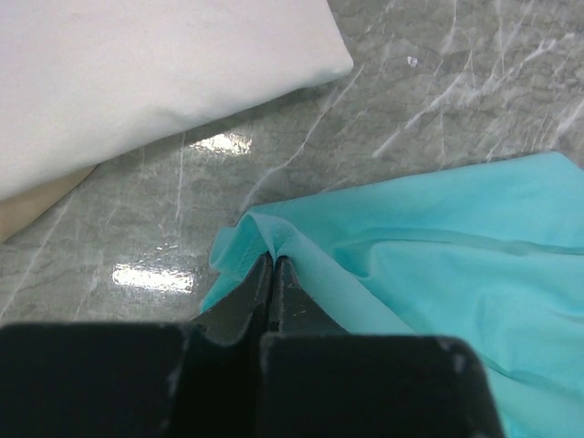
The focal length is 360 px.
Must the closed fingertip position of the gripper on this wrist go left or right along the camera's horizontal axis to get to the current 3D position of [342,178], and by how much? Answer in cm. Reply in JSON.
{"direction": "right", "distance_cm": 4.0}

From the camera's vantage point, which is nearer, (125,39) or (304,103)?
(125,39)

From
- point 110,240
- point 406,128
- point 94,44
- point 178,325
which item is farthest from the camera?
point 406,128

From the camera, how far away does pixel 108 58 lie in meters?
0.15

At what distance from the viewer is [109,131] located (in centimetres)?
16.1

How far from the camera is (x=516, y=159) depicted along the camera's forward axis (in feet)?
0.81

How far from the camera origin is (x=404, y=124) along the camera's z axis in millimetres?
236

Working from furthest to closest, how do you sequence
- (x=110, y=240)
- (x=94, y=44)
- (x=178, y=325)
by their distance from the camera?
(x=110, y=240)
(x=94, y=44)
(x=178, y=325)

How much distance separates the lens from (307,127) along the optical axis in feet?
0.74

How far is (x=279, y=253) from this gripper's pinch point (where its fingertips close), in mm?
14

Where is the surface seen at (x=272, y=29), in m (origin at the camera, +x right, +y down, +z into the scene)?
(-0.009, -0.093, 0.172)

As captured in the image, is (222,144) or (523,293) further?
(523,293)

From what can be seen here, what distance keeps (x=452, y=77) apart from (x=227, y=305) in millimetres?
225

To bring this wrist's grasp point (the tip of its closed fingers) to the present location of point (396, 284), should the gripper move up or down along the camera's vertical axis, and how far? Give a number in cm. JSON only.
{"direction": "down", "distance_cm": 2.4}

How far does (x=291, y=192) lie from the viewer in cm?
23.0

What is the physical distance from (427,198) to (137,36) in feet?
0.62

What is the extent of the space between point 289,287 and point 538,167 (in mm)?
229

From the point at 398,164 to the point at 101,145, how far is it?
17.6 cm

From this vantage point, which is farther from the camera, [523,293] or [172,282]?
[523,293]

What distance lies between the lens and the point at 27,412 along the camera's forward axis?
2.9 centimetres

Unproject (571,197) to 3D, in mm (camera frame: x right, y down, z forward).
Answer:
(197, -17, 248)

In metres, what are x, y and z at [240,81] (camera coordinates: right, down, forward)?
(-0.024, -0.067, 0.171)

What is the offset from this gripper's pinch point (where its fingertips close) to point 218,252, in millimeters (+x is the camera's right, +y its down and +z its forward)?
(-39, 2, 73)

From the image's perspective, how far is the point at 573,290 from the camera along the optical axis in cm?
24.8

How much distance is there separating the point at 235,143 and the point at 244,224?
53 mm

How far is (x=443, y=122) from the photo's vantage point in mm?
240

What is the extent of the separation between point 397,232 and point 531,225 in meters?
0.10
